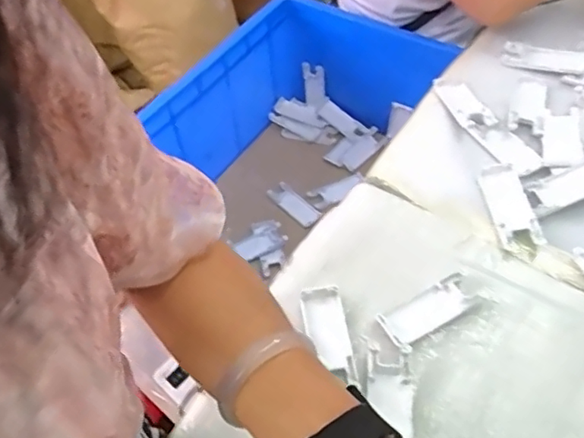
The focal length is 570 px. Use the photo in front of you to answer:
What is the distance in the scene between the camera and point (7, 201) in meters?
0.209

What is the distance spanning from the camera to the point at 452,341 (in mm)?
537

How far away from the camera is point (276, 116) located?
1.089 m

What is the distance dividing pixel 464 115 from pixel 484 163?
67mm

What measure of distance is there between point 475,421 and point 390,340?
0.099 meters

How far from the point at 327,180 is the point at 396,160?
1.115 feet

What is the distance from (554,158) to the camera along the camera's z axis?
2.110 feet

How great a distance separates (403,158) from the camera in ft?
2.204

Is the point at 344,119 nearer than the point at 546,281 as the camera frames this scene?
No

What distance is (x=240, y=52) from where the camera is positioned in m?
0.938

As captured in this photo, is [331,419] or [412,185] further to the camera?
[412,185]

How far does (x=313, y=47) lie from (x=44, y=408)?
879 millimetres

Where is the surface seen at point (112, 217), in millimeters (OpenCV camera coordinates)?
(-83, -1, 264)

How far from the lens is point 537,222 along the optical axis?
591 millimetres

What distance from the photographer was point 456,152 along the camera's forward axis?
66.8 cm

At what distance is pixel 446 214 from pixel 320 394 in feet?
1.097

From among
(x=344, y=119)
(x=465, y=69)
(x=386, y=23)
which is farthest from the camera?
(x=344, y=119)

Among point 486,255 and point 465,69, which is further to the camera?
point 465,69

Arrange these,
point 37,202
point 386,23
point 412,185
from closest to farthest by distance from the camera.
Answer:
1. point 37,202
2. point 412,185
3. point 386,23

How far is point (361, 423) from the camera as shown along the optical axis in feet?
1.083

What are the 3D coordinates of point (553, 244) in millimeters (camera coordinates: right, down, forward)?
(269, 26, 588)

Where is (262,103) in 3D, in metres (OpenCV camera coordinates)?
(-0.055, -0.217, 1.065)

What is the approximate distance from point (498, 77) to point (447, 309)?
35.1cm
